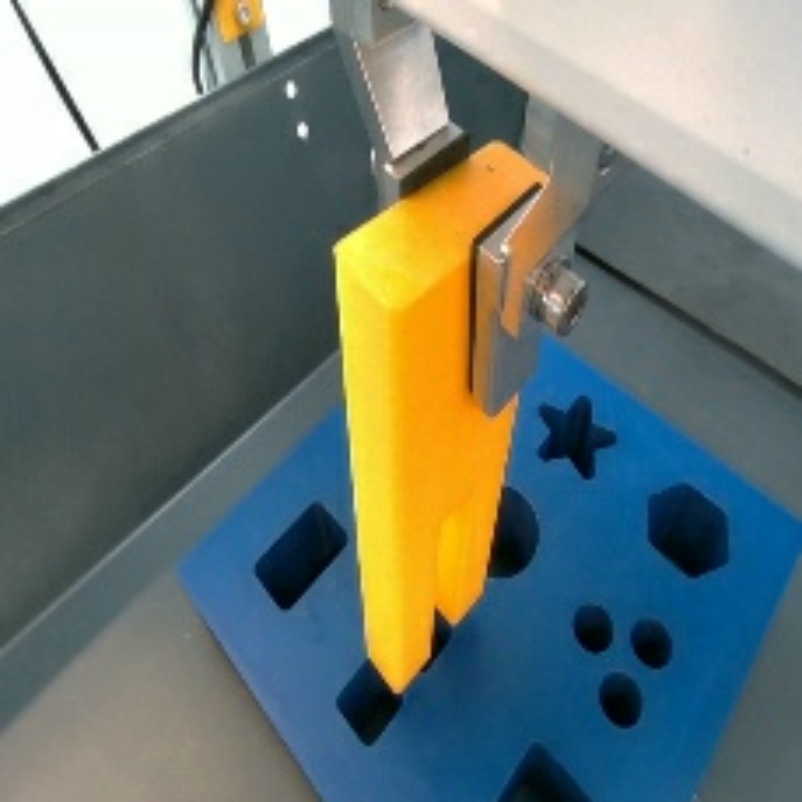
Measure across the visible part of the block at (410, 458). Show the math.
Actual size ≈ 15.0 cm
Opposite edges: (386, 679), (443, 175)
Apparent size = √((443 - 386)² + (679 - 175)²) = 507 px
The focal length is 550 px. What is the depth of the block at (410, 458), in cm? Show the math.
Distance from the camera = focal length · actual size / apparent size = 550 · 15.0 / 507 = 16.3 cm
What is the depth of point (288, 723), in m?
0.235
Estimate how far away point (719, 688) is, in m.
0.237
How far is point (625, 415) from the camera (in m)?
0.314
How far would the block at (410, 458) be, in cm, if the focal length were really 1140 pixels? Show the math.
Distance from the camera = focal length · actual size / apparent size = 1140 · 15.0 / 507 = 33.7 cm
